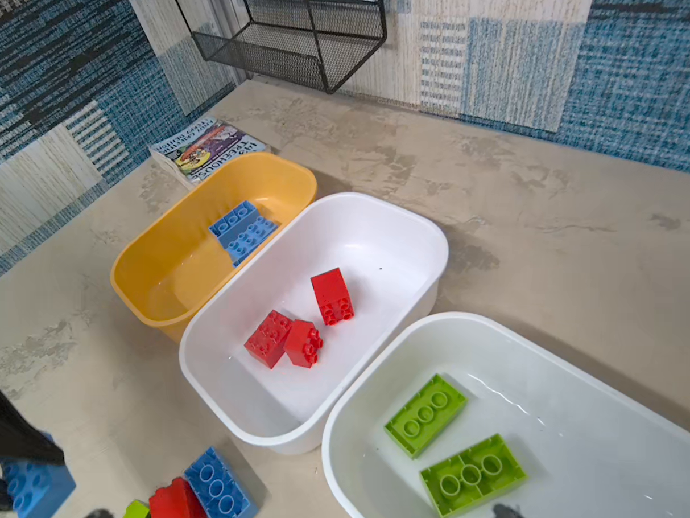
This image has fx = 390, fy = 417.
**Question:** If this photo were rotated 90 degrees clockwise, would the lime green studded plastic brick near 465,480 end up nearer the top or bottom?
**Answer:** Bottom

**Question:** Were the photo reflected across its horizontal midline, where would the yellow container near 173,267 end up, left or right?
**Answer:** Left

